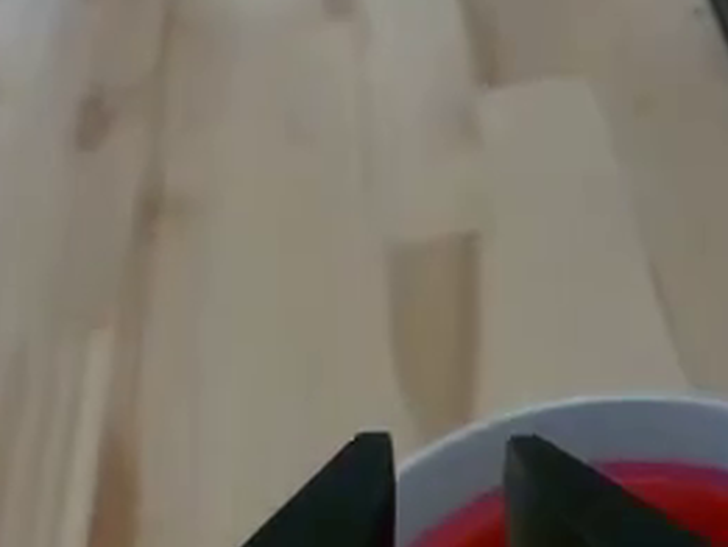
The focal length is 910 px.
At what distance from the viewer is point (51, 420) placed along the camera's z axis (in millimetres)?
297

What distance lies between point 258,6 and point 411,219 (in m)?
0.152

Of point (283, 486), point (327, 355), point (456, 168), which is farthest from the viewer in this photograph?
point (456, 168)

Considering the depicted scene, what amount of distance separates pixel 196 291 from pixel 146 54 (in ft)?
0.468

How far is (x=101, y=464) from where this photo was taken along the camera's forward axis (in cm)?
28.3

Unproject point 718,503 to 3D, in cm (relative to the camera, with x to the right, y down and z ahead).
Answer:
(6.9, 4.5, 17.5)

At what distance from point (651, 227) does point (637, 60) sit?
0.084 meters

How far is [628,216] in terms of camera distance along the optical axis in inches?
12.10

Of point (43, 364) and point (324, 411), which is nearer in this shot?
point (324, 411)

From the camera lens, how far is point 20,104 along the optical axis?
0.403 metres

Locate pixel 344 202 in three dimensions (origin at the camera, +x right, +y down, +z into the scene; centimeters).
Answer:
(-0.7, -2.6, 33.3)

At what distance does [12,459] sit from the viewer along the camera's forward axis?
29.0 cm

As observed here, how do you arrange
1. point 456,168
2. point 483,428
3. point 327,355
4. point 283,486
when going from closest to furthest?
1. point 483,428
2. point 283,486
3. point 327,355
4. point 456,168

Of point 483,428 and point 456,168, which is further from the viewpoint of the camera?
point 456,168

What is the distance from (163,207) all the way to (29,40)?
0.145 m

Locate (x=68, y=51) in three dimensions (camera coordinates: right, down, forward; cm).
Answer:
(-13.7, -10.2, 42.2)

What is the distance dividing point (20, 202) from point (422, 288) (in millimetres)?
172

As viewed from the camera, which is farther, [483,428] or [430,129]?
[430,129]

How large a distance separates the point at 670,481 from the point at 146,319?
19.6 cm

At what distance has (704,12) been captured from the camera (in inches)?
14.32

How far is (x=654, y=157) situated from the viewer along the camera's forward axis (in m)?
0.321

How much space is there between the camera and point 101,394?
30.0 centimetres

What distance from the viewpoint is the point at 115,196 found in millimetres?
357
